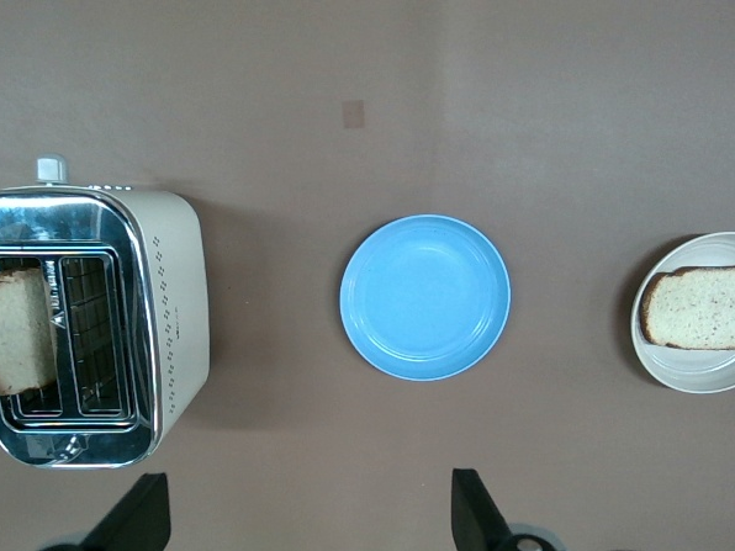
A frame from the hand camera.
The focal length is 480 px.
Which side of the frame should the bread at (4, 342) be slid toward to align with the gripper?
right
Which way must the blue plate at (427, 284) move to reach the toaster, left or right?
left
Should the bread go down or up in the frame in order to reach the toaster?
up
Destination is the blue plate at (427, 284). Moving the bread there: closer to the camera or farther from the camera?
farther
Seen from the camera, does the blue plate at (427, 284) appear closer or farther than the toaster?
farther
